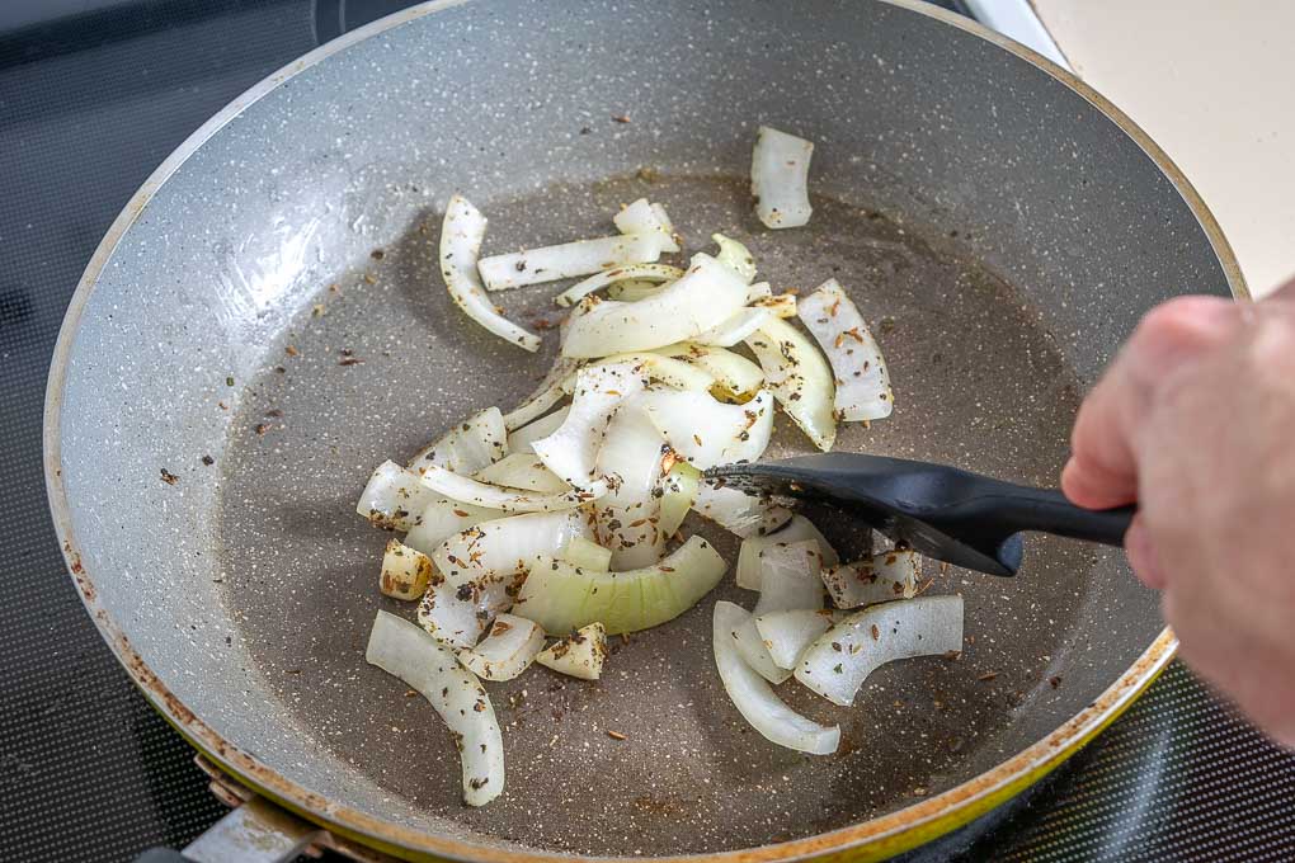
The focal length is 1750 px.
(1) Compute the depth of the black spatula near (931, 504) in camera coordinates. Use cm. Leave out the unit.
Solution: 44.2
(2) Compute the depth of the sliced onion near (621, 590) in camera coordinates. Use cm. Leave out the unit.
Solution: 49.6
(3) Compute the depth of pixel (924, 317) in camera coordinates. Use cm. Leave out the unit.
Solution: 58.1
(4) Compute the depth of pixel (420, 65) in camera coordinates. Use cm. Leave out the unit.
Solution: 61.2
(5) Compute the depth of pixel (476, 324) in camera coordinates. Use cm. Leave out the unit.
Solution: 58.8
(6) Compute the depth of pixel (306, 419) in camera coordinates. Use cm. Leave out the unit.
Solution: 56.4
